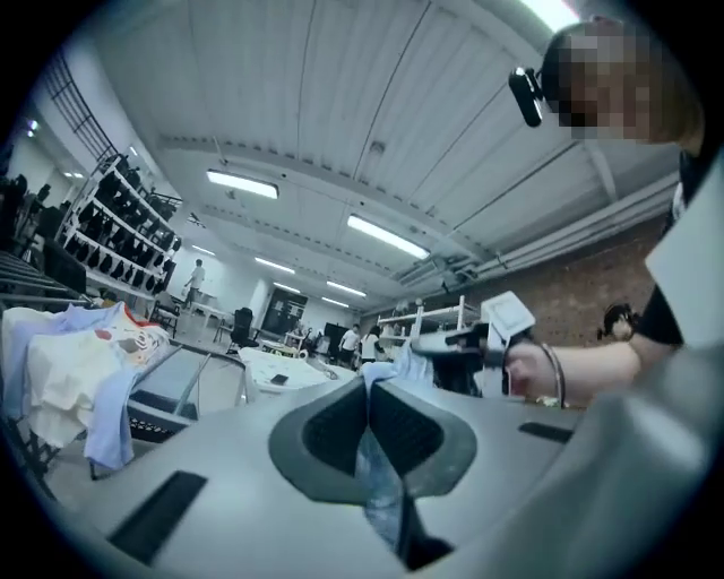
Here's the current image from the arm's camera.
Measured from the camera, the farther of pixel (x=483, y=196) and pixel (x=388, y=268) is pixel (x=388, y=268).
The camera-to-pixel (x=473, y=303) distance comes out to 2.68 metres.
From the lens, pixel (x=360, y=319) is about 5.54 metres away.
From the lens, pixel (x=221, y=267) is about 4.13 metres away.
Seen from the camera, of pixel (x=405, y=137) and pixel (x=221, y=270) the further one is pixel (x=221, y=270).
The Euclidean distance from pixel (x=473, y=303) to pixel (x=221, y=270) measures 6.33 metres.
